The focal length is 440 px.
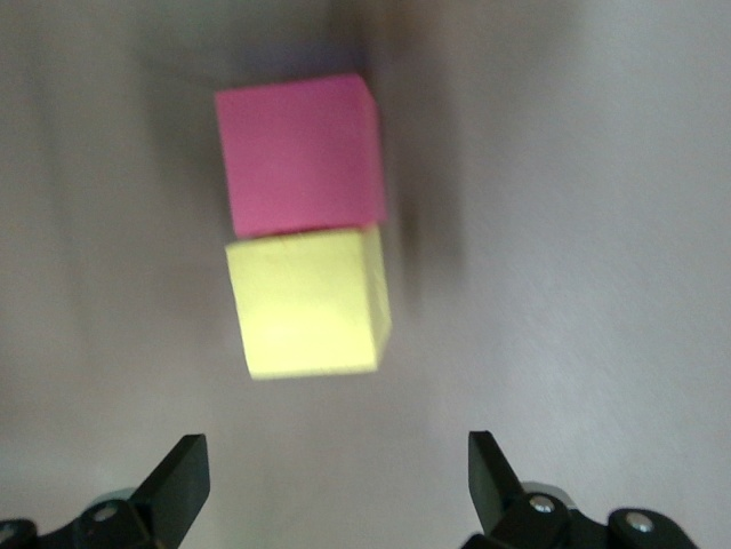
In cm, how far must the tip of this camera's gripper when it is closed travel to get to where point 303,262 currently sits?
6.9

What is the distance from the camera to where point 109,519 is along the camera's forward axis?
0.100 metres

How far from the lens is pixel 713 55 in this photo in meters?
0.197

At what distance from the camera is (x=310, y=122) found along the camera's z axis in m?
0.173

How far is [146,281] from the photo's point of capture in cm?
27.3

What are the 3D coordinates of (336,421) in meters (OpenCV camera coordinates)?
(-0.019, 0.088, 0.268)

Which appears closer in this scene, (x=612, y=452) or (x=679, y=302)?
(x=679, y=302)

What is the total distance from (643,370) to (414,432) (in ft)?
0.421

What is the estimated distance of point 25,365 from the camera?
30.3cm

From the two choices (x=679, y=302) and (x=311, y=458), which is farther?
(x=311, y=458)

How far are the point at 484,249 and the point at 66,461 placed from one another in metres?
0.324

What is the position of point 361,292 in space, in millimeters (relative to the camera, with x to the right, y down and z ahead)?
(-3, 6, 179)

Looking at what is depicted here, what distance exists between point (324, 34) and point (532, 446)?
0.249m

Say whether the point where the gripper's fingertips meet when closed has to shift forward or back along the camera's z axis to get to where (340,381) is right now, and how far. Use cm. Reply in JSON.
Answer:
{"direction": "forward", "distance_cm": 9.8}

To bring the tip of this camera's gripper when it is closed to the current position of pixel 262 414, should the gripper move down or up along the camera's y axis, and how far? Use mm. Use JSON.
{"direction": "down", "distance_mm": 27}

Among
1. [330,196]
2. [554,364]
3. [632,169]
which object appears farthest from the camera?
[554,364]

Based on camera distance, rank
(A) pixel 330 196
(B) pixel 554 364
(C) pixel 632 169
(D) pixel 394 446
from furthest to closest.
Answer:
(D) pixel 394 446
(B) pixel 554 364
(C) pixel 632 169
(A) pixel 330 196

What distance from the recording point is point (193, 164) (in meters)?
0.252

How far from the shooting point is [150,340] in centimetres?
28.1

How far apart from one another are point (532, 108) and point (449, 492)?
21.9 cm

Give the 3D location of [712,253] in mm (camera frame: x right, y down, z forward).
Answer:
(166, -11, 212)

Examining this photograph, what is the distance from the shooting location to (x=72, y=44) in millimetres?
251

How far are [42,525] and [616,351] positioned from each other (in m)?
0.416

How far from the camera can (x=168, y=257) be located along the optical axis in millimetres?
267

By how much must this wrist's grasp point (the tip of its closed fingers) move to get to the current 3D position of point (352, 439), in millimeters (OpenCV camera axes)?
(1, 40, 105)

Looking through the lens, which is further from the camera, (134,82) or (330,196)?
(134,82)

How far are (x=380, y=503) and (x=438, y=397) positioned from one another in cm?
8.2
